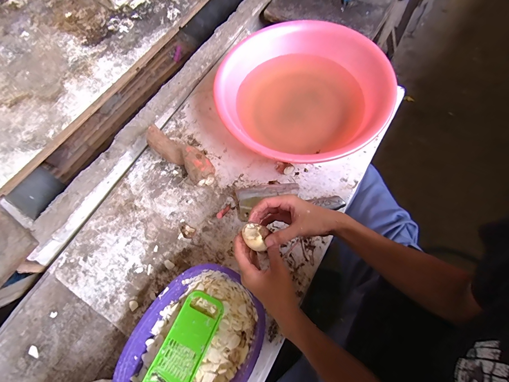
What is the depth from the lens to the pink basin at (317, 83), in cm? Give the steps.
Edge pixels: (213, 92), (397, 92)
True size across the line of sight ~ 47.2 cm
Size in the image = 397 - 213 = 184 px
Focal length ~ 250 px
Depth = focal length * true size / size in the image = 250 * 47.2 / 184 = 64.1 cm
